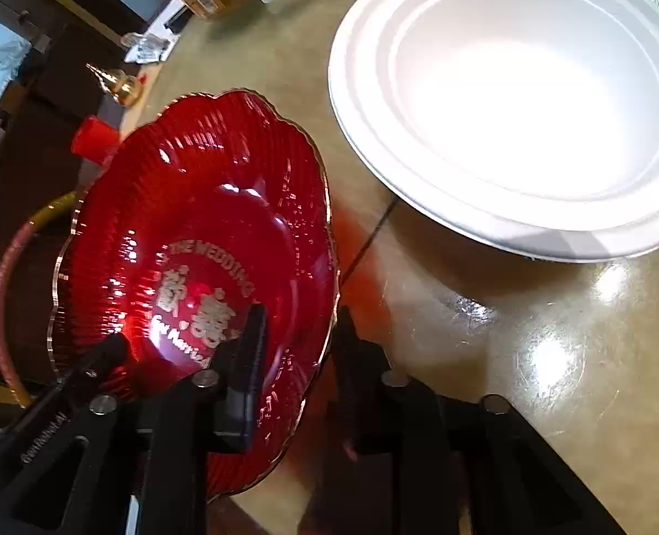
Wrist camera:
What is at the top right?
It is a white disposable bowl or plate.
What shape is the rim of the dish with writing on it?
The rim is oval with scalloped edges.
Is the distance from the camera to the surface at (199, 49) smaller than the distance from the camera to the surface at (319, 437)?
No.
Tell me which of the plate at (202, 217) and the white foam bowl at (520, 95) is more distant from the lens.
The plate.
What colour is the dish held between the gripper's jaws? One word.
Red
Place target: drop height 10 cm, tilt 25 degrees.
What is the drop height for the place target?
10 cm
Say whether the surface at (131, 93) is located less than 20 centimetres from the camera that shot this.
No.
